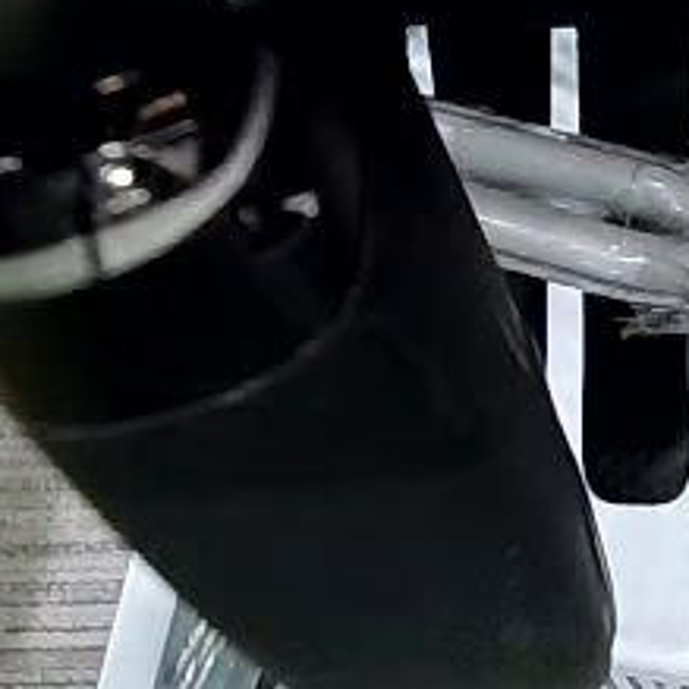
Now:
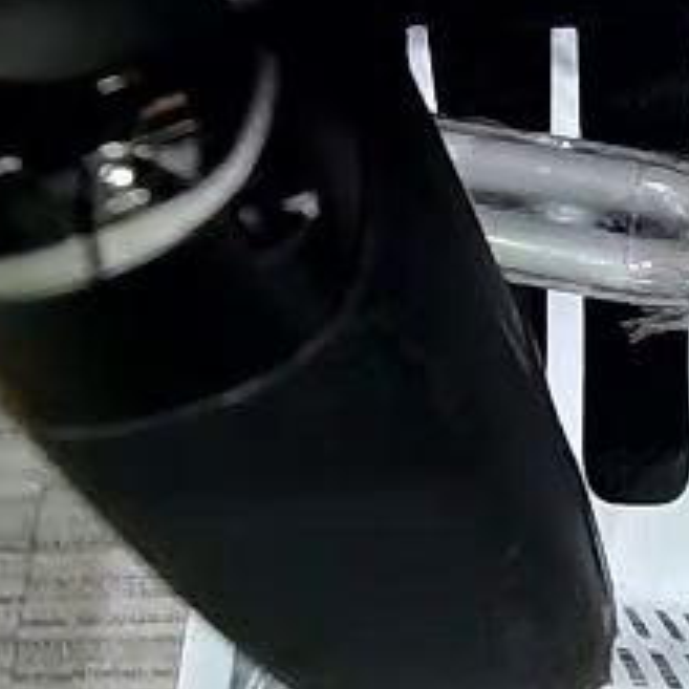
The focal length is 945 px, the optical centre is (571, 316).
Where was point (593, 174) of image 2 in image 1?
moved
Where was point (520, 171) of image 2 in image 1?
moved
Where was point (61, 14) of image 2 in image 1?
on the gripper
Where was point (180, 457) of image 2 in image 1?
on the gripper
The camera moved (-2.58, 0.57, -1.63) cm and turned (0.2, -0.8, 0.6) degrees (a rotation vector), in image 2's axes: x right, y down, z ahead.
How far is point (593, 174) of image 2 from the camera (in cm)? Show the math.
In image 1: it moved, so can't triangulate
Depth ≈ 10.2 cm
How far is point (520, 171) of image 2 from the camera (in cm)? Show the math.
In image 1: it moved, so can't triangulate
Depth ≈ 10.0 cm
